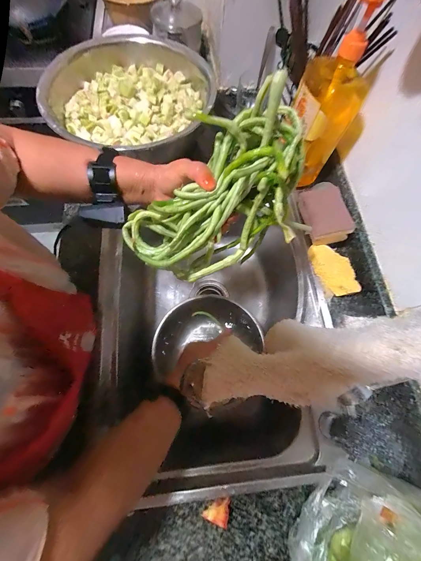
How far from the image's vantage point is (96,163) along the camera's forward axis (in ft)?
1.016

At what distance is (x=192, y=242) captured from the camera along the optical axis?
0.978ft

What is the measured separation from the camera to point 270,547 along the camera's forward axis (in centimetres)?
32.3

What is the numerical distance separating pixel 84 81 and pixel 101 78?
1.40 inches

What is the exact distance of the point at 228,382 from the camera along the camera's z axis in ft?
0.633

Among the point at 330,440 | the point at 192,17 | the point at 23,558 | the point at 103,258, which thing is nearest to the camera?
the point at 23,558

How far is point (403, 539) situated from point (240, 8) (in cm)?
83.4

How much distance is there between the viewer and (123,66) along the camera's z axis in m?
0.541

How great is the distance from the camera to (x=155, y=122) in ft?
1.619

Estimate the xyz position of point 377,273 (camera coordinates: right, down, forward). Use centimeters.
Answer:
(29.9, -1.3, 42.3)

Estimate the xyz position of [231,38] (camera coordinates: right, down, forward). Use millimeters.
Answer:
(44, -509, 497)

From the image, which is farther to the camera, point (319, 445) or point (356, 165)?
point (356, 165)

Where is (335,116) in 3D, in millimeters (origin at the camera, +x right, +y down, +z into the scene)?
(215, -284, 408)

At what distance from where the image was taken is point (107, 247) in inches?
17.78

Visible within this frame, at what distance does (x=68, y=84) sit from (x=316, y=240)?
61.6 centimetres

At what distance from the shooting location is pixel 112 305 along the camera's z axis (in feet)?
1.440

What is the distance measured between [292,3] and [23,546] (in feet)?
2.357

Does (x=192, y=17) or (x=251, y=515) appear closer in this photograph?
(x=251, y=515)

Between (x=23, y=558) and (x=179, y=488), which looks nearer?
(x=23, y=558)

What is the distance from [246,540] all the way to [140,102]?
780 mm

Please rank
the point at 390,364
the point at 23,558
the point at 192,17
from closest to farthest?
1. the point at 390,364
2. the point at 23,558
3. the point at 192,17

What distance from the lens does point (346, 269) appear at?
444mm

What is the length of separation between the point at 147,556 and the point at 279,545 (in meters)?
0.178
